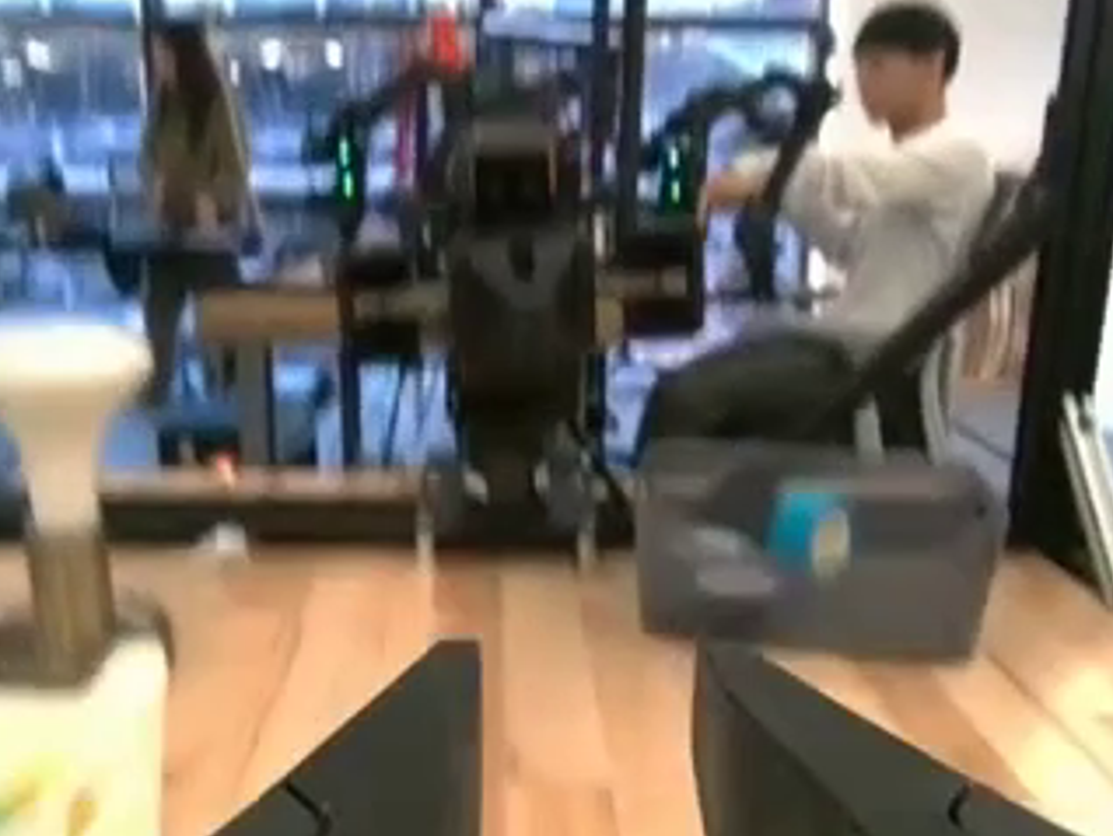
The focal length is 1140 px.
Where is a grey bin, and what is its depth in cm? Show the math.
Pixel: (883, 599)
Edges: (637, 531), (992, 570)
Apparent size = sqrt((992 - 637)^2 + (570 - 531)^2) = 357 px
Real size: about 18.3 cm
Distance from the camera = focal length * real size / apparent size = 1140 * 18.3 / 357 = 58.4 cm
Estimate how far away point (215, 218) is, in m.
3.503
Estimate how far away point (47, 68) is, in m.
4.260
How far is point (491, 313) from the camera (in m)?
0.563
